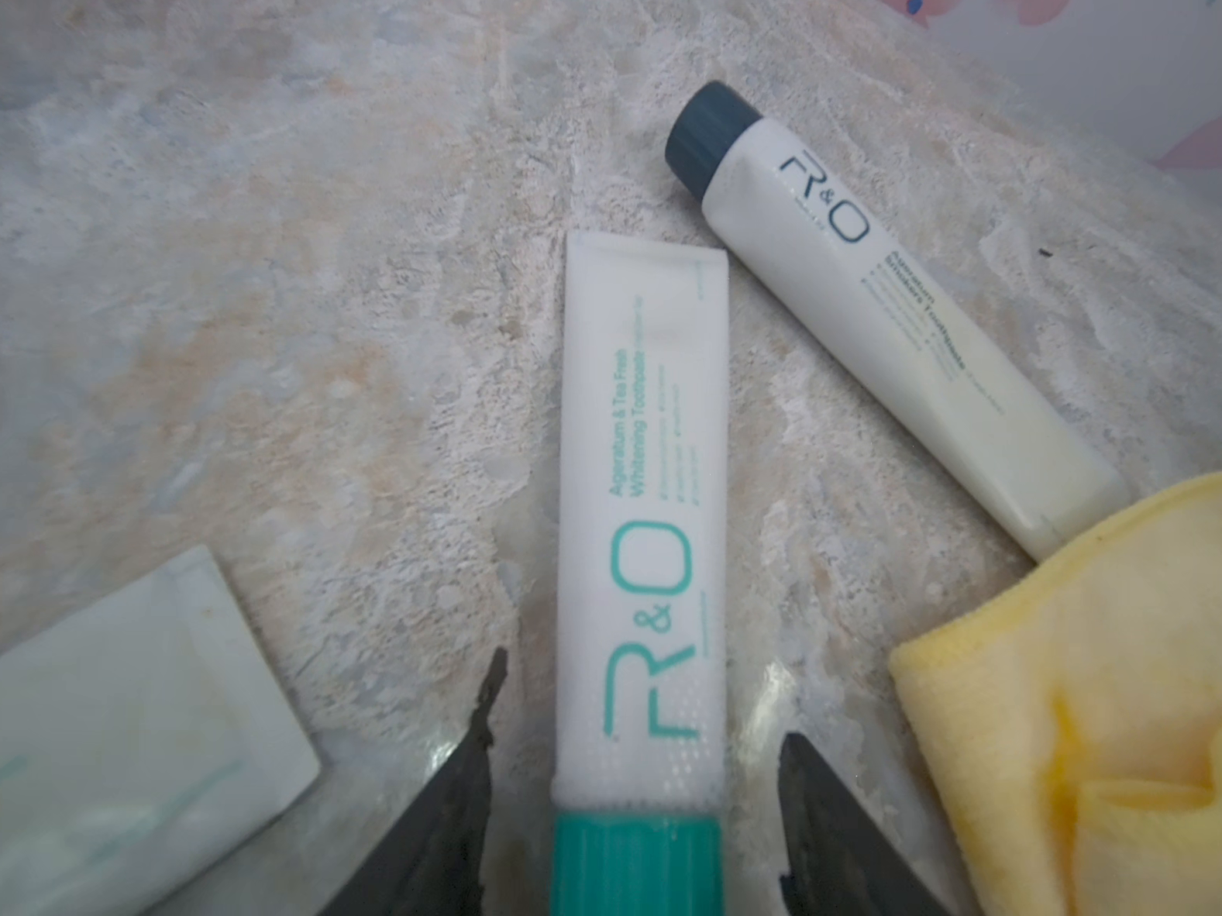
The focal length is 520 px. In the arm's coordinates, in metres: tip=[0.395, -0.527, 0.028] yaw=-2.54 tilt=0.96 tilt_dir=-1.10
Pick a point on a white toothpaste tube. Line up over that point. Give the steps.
White toothpaste tube: pixel (641, 511)
Spot straight below the gripper: (640, 746)
Gap right in the image ≈ -0.001 m
Gap up in the image ≈ 0.039 m
Image right, in the arm's axes = (cos(yaw), sin(yaw)) = (cos(-2.54), sin(-2.54)) = (-0.824, -0.566)
Image up, in the arm's axes = (-sin(yaw), cos(yaw)) = (0.566, -0.824)
Move = gap right * image right + gap up * image up = -0.001 * (-0.824, -0.566) + 0.039 * (0.566, -0.824) = (0.023, -0.032) m
Target = tip + move = (0.395, -0.527) + (0.023, -0.032) = (0.418, -0.559) m
Length of the move = sqrt(0.023^2 + (-0.032)^2) = 0.039 m
Lined up before the move (within 0.02 m)? 0.039 >= 0.02, so no
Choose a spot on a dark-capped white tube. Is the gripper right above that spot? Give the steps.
Dark-capped white tube: pixel (900, 309)
Spot straight below the gripper: (640, 746)
Gap right in the image ≈ 0.072 m
Gap up in the image ≈ 0.100 m
Image right, in the arm's axes = (cos(yaw), sin(yaw)) = (cos(-2.54), sin(-2.54)) = (-0.824, -0.566)
Image up, in the arm's axes = (-sin(yaw), cos(yaw)) = (0.566, -0.824)
Move = gap right * image right + gap up * image up = 0.072 * (-0.824, -0.566) + 0.100 * (0.566, -0.824) = (-0.003, -0.123) m
Target = tip + move = (0.395, -0.527) + (-0.003, -0.123) = (0.392, -0.650) m
Length of the move = sqrt((-0.003)^2 + (-0.123)^2) = 0.123 m
Lined up (within 0.02 m)? 0.123 >= 0.02, so no
